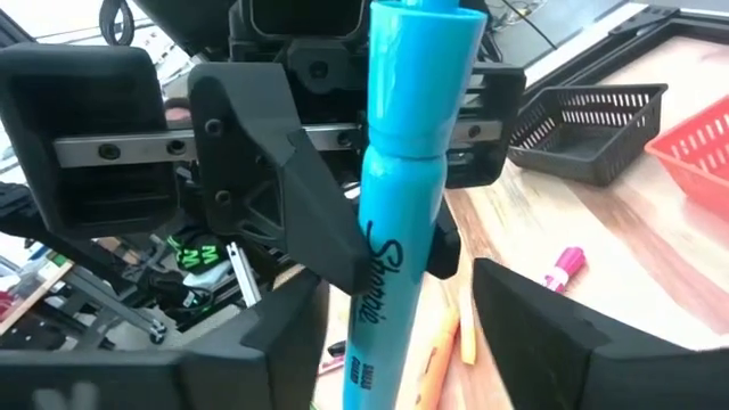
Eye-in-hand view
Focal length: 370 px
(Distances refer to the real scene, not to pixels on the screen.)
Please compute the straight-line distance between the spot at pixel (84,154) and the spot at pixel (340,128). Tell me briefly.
approx 3.4 inches
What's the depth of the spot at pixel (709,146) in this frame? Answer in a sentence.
I'd estimate 12.1 inches.
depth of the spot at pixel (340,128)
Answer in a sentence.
The depth is 5.7 inches.
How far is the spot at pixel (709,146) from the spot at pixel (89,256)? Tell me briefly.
Straight line: 35.0 inches.
